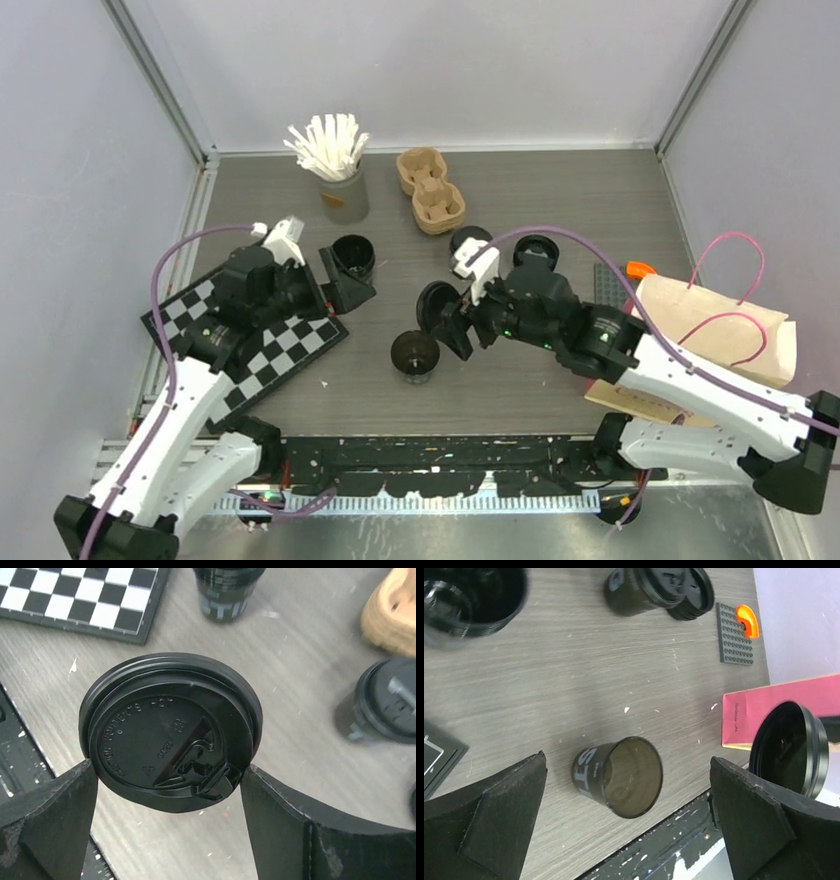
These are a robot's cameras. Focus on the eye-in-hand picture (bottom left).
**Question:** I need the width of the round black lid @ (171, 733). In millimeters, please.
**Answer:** My estimate is 81 millimeters.

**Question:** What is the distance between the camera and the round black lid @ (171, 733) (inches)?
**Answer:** 5.1 inches, roughly.

